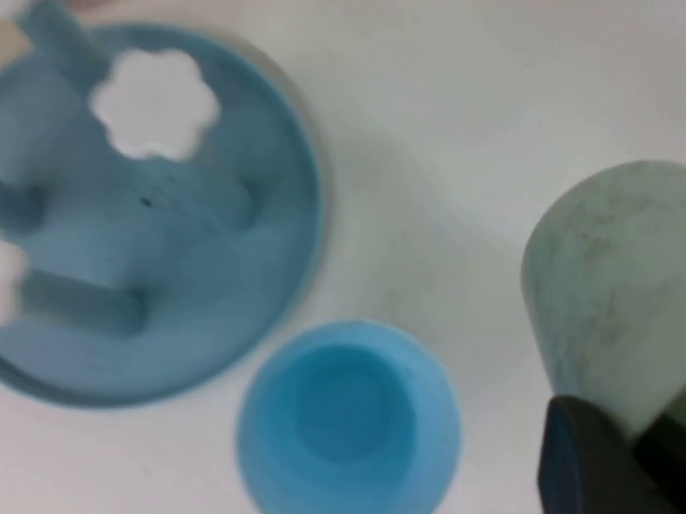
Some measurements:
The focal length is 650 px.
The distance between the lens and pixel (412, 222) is 33.3 cm.
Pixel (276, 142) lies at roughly 33.5 cm from the camera.
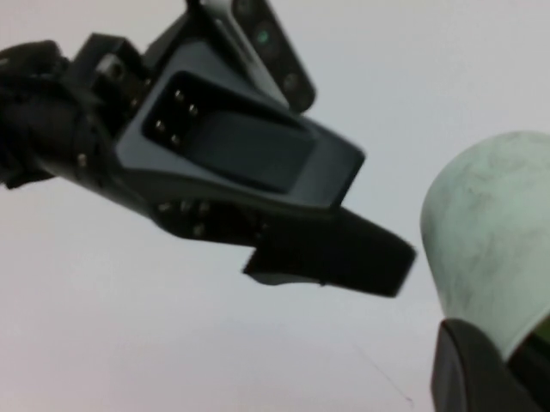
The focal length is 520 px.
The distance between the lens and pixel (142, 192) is 19.3 cm.
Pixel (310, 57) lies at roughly 57.7 cm from the camera.
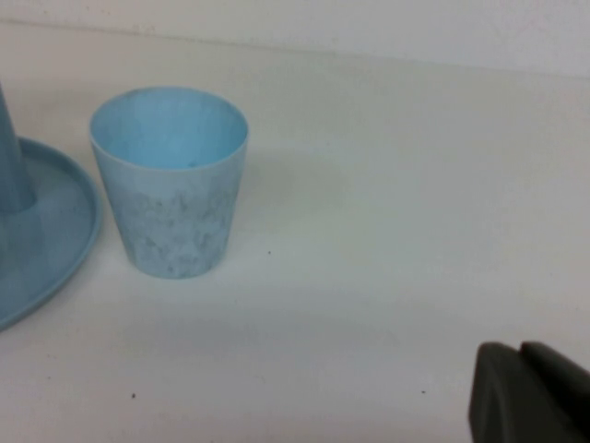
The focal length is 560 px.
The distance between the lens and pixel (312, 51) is 57.7 cm.
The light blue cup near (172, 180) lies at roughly 25.5 cm from the camera.
